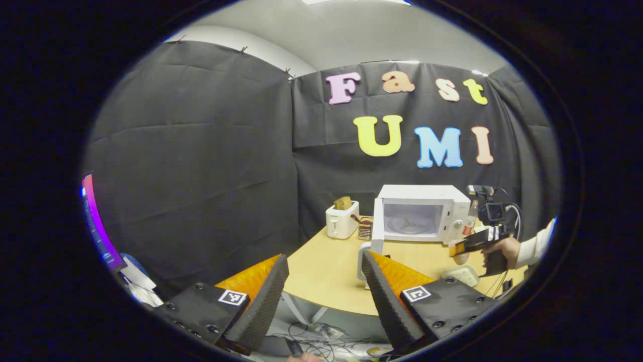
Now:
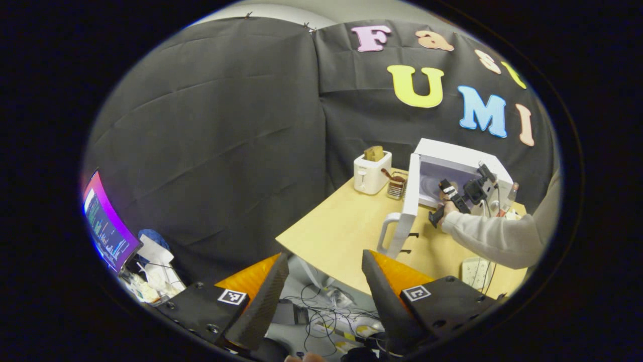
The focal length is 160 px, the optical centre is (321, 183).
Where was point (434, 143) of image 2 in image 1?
[395, 186]
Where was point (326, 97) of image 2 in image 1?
[298, 153]
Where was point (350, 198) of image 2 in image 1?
[324, 243]
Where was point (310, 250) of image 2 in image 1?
[294, 285]
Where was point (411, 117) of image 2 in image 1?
[374, 167]
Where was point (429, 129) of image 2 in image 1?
[390, 176]
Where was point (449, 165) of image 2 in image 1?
[410, 202]
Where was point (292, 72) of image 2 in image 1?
[270, 127]
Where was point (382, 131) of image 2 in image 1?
[349, 183]
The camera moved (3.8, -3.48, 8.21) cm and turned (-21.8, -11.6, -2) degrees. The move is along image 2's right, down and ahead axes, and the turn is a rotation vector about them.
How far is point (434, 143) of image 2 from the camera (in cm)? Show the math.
Same point in image 1: (395, 186)
Lens distortion: too large to triangulate
Estimated depth ≈ 64.6 cm
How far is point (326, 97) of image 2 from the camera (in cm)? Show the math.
Same point in image 1: (298, 153)
Lens distortion: too large to triangulate
Estimated depth ≈ 100.3 cm
